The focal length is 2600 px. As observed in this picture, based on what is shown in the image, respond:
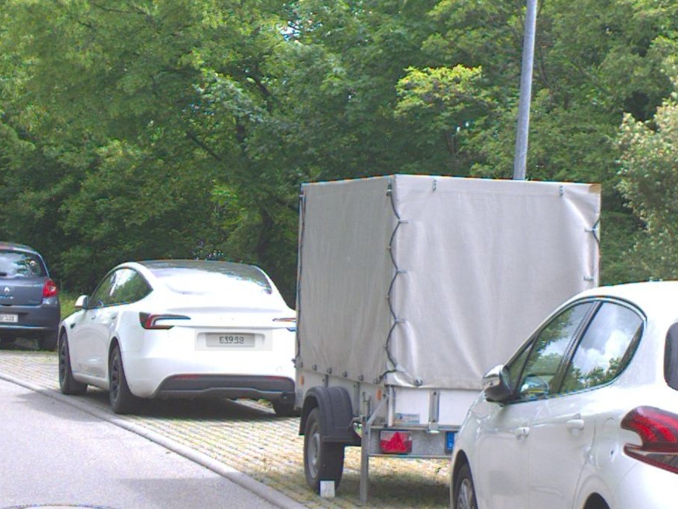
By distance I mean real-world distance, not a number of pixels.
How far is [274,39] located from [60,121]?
11.1 meters

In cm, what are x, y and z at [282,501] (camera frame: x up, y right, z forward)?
(-158, -37, 1667)

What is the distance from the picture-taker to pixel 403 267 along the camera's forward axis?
16038 mm

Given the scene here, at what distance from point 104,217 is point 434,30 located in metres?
20.6

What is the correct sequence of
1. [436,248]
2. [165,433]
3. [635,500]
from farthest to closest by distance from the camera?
1. [165,433]
2. [436,248]
3. [635,500]

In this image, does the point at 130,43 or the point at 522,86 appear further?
the point at 130,43

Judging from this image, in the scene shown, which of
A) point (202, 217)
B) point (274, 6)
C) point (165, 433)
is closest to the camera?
point (165, 433)

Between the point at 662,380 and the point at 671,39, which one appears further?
the point at 671,39

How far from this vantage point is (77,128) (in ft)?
141

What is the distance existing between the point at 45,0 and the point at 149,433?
15224mm

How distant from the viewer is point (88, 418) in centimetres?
2444

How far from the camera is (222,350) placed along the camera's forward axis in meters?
23.7

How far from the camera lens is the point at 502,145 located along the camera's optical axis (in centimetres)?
2842

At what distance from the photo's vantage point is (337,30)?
33.1 metres

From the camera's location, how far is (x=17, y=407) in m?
25.5

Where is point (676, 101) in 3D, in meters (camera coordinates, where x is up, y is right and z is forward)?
(1.58, 3.51, 27.24)

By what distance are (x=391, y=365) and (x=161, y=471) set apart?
3.11 meters

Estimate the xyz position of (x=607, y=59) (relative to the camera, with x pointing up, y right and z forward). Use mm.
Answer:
(2044, 2841, 27746)

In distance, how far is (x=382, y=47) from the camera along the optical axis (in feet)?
104

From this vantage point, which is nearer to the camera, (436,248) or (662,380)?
(662,380)

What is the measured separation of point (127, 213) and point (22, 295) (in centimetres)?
1438

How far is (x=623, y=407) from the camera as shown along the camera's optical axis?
10.1m

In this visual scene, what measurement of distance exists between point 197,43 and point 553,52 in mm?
8932
